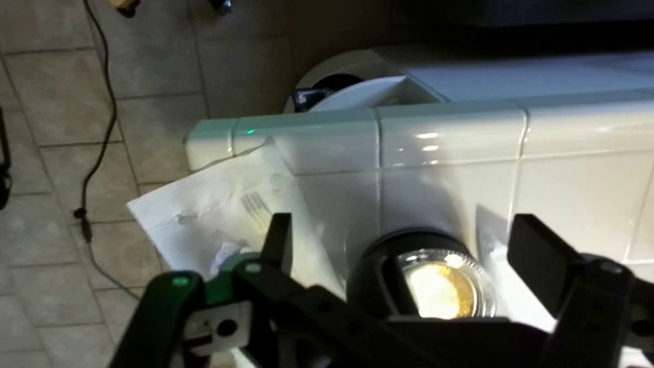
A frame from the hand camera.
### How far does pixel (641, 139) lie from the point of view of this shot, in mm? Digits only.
441

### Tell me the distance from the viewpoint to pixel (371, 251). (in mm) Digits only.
450

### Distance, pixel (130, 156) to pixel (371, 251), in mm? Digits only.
1188

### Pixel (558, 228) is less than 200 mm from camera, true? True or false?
false

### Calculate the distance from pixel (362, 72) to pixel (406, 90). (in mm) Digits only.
320

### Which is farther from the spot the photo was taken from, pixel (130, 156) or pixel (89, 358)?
pixel (89, 358)

